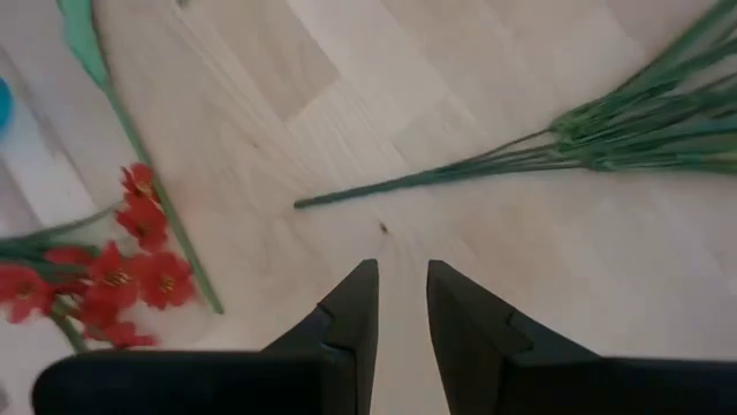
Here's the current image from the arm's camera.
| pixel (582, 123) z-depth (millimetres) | 199 |
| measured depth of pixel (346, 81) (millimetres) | 226 |
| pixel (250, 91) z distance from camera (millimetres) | 237 |
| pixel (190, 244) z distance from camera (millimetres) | 240 |
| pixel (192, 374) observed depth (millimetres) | 33 |
